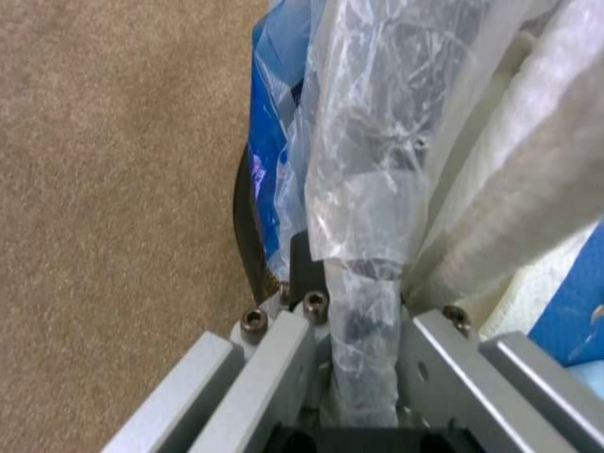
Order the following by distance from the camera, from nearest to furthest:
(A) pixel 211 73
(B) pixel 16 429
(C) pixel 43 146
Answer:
(B) pixel 16 429 < (C) pixel 43 146 < (A) pixel 211 73

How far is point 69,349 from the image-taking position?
0.271 meters

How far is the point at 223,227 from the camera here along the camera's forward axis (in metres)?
0.360

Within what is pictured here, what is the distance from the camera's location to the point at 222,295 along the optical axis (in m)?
0.337

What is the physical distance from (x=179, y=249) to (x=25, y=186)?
147 millimetres

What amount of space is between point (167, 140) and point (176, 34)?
4.84 inches

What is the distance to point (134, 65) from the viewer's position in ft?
1.209

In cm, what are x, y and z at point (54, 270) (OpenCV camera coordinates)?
(-23.0, 3.1, 28.2)

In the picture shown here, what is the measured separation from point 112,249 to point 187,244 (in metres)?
0.072

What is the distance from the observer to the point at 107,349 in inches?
11.11

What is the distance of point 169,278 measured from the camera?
12.59 inches

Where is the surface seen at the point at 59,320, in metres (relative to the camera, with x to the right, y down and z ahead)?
(-0.219, 0.064, 0.274)

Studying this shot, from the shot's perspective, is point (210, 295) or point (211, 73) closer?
point (210, 295)

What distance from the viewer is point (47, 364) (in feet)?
0.861

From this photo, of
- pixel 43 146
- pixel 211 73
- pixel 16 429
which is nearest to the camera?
pixel 16 429

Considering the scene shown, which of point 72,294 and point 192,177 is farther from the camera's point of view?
point 192,177

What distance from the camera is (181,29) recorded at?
1.342 feet

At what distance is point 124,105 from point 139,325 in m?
0.189

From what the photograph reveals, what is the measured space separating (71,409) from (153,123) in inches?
9.12

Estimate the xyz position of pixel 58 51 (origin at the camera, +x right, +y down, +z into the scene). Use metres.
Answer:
(-0.269, -0.145, 0.337)

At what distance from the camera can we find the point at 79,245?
0.296 metres

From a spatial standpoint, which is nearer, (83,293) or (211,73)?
(83,293)

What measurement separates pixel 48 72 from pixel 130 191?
0.130 meters
